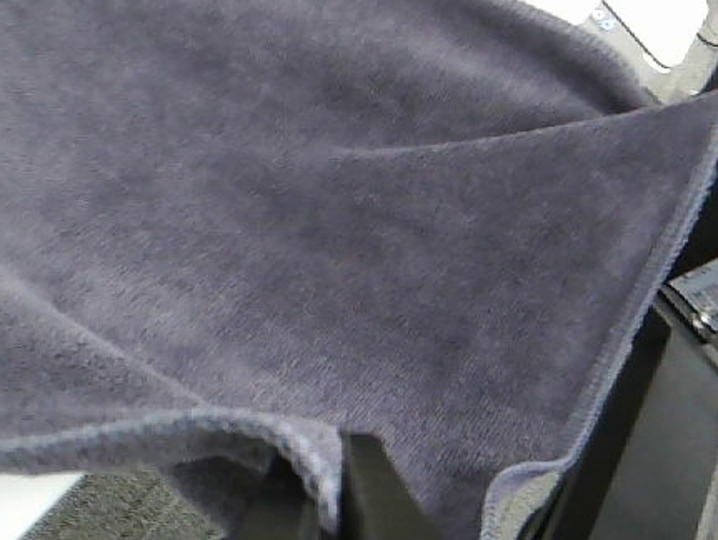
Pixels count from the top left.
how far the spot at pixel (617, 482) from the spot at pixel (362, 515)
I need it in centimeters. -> ~36.5 centimeters
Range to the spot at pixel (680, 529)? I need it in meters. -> ~0.439 meters
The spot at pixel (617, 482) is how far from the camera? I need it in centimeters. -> ~42.3 centimeters
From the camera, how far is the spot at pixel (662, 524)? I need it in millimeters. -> ~432 millimeters
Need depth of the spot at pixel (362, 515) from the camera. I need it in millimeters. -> ~92 millimeters
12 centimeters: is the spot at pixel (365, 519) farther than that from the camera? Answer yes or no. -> No
